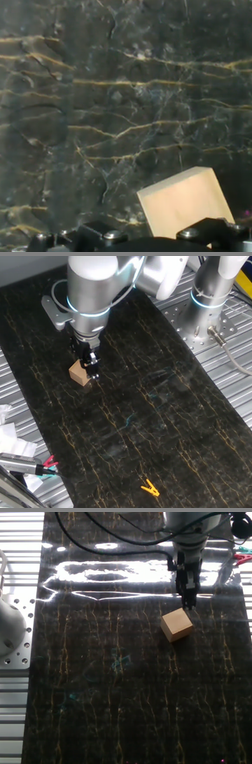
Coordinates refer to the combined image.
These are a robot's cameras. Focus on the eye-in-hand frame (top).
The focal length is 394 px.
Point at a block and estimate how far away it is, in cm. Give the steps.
Position in the image: (182, 201)
Endpoints: (147, 220), (221, 191)
Span in pixels = sqrt((221 - 147)**2 + (220 - 191)**2) = 79 px
Real span ~ 6.0 cm
Distance = focal length * real span / span in pixels = 394 * 6.0 / 79 = 29.9 cm
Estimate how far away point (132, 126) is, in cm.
35.8
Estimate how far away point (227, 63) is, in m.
0.377
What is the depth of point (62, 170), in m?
0.346
